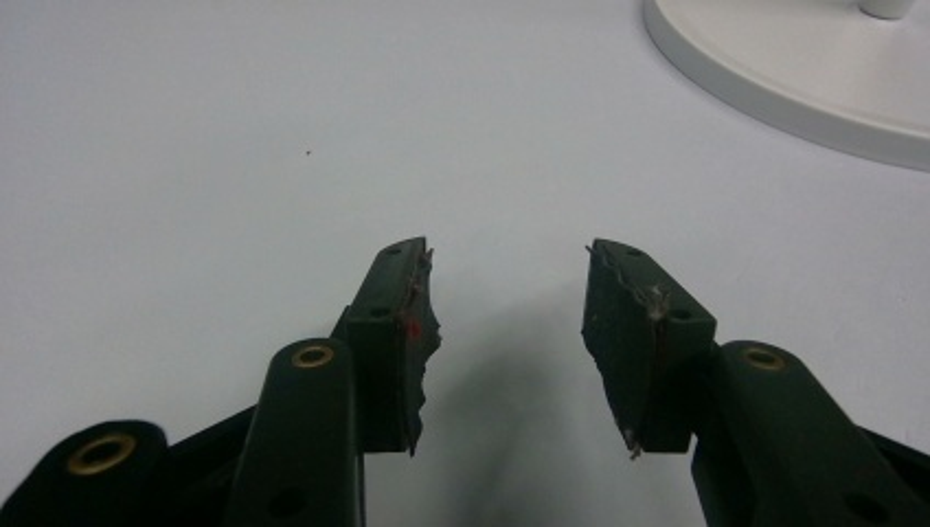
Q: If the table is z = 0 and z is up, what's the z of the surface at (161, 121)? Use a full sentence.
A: Relative to the table, the height of the surface at (161, 121) is 0.0cm.
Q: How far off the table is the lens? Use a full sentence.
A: The lens's height over the table is 11.5cm.
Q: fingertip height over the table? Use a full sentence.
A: To bring its tips level with the table, the hand must descend 2.5cm.
